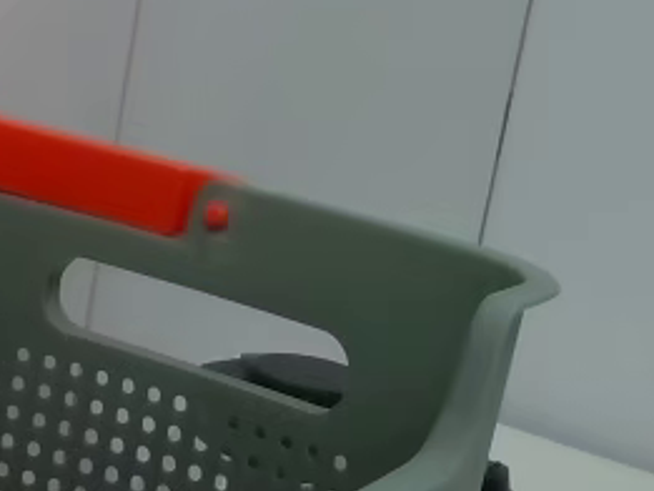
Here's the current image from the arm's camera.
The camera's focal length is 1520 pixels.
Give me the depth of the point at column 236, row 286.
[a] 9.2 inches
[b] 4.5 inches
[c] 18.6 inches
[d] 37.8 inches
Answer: c
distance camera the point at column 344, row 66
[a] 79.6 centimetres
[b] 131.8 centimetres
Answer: a
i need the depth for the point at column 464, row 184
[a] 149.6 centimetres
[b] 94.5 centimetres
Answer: b
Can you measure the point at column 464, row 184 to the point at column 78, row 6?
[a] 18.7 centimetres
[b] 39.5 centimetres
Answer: b
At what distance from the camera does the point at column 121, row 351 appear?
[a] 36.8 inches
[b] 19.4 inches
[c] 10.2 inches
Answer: b
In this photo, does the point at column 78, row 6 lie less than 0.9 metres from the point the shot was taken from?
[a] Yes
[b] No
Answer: a
